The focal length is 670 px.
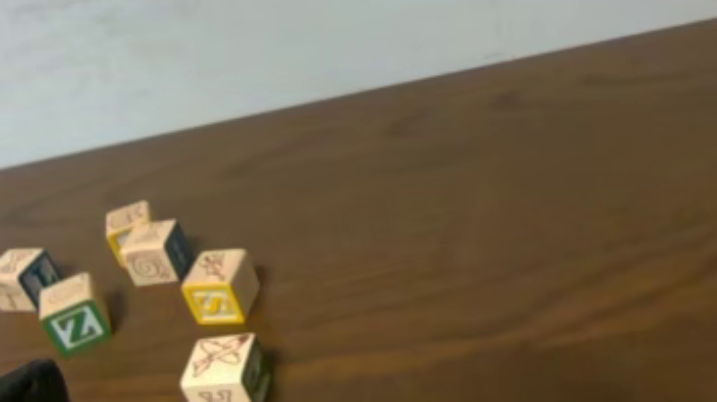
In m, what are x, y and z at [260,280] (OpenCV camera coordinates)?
(-0.059, 0.048, 0.410)

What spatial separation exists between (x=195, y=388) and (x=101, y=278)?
0.570ft

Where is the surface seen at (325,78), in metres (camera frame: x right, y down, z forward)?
(-0.029, -0.111, 0.595)

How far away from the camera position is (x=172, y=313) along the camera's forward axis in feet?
1.320

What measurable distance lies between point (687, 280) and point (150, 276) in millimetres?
312

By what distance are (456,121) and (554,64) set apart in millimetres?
119

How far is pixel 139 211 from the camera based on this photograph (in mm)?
451

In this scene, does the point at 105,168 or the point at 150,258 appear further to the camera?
the point at 105,168

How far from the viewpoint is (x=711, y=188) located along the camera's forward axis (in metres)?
0.384

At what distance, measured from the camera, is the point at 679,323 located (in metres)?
0.308

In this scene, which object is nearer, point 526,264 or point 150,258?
point 526,264

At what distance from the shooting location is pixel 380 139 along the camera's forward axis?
0.524 metres

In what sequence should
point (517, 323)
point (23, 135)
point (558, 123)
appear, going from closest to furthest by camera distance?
point (517, 323), point (558, 123), point (23, 135)

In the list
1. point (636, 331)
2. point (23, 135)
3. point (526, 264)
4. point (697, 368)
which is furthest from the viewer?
point (23, 135)

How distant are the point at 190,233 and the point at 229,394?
185 mm

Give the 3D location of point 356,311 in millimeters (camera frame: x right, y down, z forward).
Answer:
(-1, 60, 367)

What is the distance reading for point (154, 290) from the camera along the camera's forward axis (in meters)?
0.427

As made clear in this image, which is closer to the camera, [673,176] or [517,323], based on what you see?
[517,323]

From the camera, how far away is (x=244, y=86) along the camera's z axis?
600mm

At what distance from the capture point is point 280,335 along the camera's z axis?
365mm

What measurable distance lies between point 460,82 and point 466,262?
0.802ft

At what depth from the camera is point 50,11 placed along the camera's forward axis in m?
0.566

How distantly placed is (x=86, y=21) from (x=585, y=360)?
1.596ft
